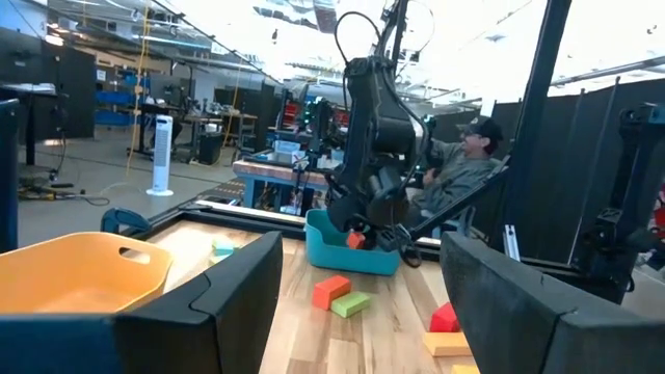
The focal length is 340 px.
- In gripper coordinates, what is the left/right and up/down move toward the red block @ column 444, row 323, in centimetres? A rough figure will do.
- It's 14 centimetres right and 28 centimetres down in the gripper's frame.
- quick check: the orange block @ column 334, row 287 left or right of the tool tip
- Left, that's it.
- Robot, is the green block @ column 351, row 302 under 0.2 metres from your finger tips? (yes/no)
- No
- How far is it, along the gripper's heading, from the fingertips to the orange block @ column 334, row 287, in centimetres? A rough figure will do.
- Approx. 33 centimetres.
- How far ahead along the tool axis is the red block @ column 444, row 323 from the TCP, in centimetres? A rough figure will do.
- Approximately 28 centimetres.
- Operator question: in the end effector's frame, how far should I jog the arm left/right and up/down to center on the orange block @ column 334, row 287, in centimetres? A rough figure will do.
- You'd move 1 centimetre left and 26 centimetres down.
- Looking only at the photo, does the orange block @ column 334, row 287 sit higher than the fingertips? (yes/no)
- No.
